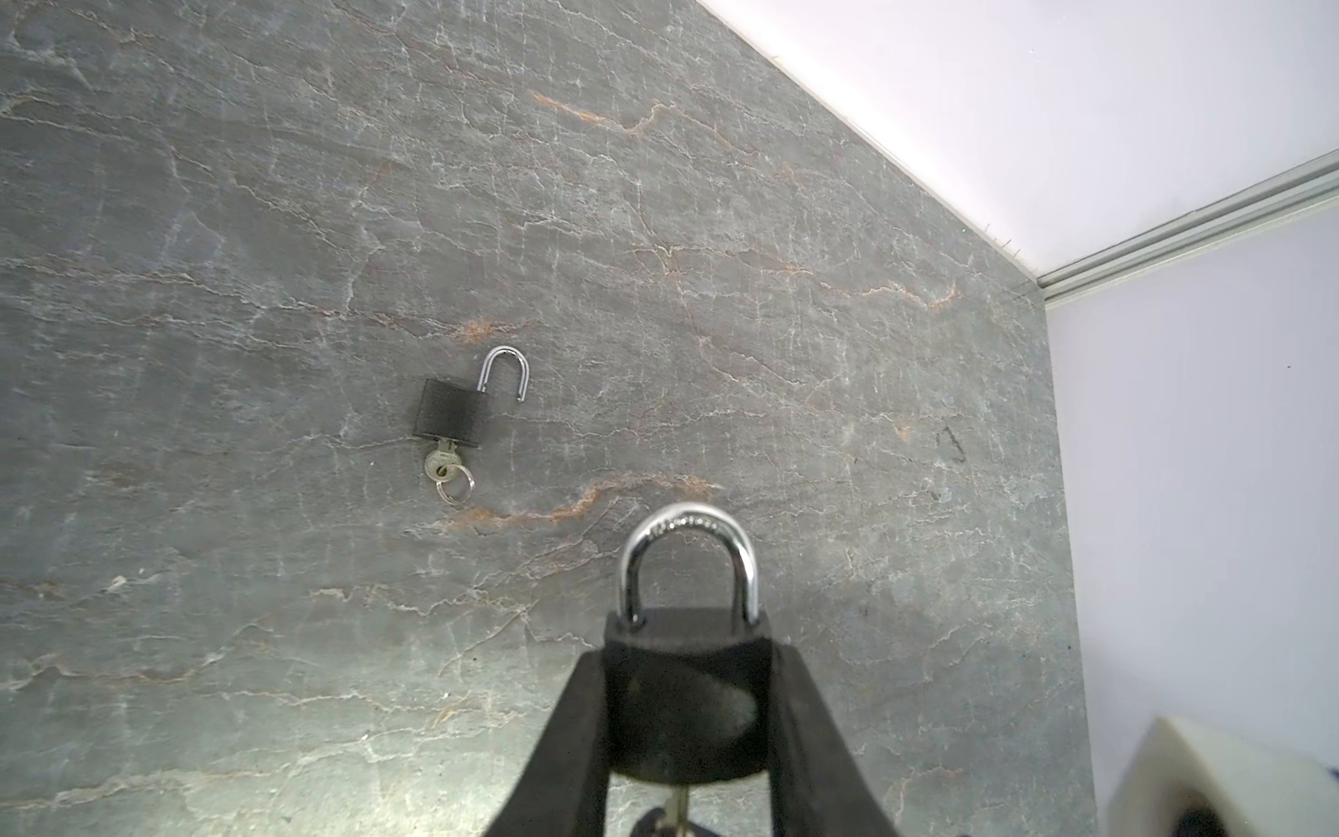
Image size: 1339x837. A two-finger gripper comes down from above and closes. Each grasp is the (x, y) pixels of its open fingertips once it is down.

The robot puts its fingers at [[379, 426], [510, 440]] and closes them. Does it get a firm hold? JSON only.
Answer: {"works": true}

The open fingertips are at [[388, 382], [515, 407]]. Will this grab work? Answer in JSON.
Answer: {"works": true}

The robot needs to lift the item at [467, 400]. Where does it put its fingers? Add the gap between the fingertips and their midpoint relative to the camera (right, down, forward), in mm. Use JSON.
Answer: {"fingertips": [[391, 428], [500, 441]], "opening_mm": 53, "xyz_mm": [-123, 11, 252]}

